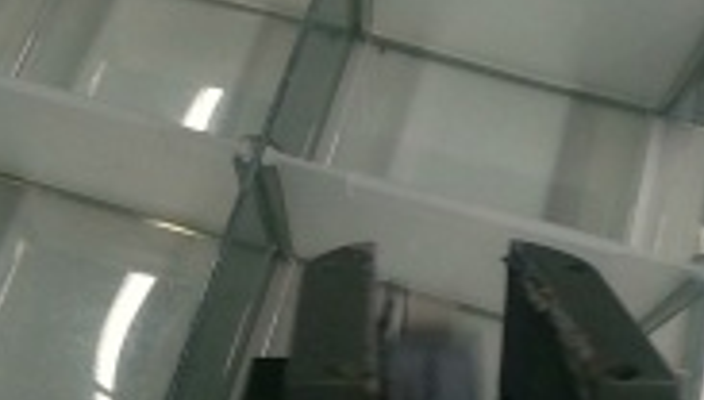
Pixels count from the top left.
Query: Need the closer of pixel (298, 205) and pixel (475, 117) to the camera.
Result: pixel (298, 205)
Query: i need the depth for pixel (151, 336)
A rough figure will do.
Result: 15 cm
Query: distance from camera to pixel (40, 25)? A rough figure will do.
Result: 17 cm
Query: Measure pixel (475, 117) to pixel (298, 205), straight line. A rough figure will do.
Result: 5 cm
